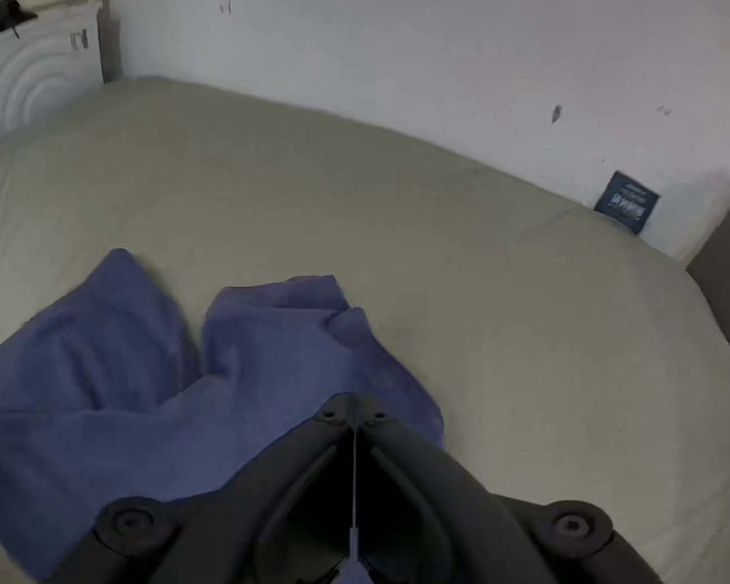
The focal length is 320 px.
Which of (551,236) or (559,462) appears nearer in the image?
(559,462)

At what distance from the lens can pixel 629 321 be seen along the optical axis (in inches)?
16.06

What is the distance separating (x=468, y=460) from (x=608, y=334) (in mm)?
307

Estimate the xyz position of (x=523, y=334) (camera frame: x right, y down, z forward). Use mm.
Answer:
(195, 56, 362)

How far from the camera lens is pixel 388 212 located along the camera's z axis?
0.47 meters

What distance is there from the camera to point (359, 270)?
381 millimetres

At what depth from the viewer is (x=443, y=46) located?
0.58 metres

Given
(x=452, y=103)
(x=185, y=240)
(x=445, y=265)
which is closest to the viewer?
(x=185, y=240)

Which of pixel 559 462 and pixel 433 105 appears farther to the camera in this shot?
pixel 433 105

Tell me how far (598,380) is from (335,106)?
85.1cm

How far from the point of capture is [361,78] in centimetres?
69.3

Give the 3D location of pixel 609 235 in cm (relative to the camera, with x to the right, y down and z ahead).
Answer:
(57.8, -11.7, 60.1)

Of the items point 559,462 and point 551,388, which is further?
point 551,388

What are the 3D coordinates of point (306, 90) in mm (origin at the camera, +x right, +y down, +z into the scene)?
(-162, -557, 755)

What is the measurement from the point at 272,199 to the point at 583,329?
49.1 cm

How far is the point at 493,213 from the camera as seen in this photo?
539 millimetres

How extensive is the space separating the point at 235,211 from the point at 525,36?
71.6 cm

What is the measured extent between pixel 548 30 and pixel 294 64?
66.3cm

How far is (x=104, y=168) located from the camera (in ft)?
1.39

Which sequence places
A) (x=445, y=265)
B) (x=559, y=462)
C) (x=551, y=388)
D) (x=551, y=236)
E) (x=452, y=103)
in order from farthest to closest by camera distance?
(x=452, y=103) > (x=551, y=236) > (x=445, y=265) > (x=551, y=388) > (x=559, y=462)

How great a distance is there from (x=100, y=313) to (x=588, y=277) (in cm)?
70.0

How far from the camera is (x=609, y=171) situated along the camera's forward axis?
63.1 cm

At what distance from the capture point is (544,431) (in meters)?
0.28
